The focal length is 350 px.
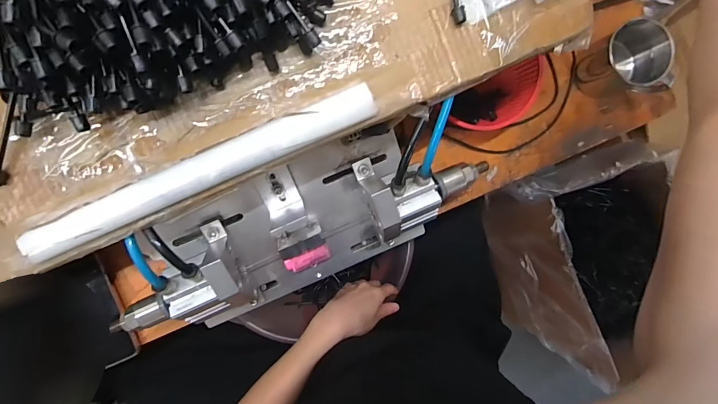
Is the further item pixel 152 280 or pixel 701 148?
pixel 152 280

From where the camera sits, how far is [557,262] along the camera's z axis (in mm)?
778

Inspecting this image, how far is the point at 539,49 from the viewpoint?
306 millimetres

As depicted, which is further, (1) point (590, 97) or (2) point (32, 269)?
(1) point (590, 97)

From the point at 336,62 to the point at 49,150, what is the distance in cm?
23.8

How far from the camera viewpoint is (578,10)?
0.991ft

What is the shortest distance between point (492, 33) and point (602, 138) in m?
0.266

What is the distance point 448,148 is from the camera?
0.444 metres

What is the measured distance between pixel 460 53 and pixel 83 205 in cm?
32.6

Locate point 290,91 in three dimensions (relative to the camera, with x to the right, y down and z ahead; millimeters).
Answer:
(-55, -89, 286)

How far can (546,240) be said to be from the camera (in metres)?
0.790

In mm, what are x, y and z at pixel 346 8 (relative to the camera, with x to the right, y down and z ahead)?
(-10, -157, 286)

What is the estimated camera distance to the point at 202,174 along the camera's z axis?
273 millimetres

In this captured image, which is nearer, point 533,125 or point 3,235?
point 3,235

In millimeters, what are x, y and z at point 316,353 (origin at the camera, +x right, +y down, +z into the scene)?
(-50, 179, 418)

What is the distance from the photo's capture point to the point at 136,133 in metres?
0.282

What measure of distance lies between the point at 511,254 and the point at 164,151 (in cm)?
92.0

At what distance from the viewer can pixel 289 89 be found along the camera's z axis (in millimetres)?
285

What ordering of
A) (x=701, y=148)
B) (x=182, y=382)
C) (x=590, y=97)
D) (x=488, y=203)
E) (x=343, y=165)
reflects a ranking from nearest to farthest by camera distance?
1. (x=701, y=148)
2. (x=343, y=165)
3. (x=590, y=97)
4. (x=182, y=382)
5. (x=488, y=203)

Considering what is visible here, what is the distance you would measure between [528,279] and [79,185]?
91.8 cm

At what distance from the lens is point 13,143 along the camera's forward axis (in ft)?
0.904

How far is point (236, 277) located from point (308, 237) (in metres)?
0.081

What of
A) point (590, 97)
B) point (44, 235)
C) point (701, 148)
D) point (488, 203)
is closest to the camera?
point (701, 148)
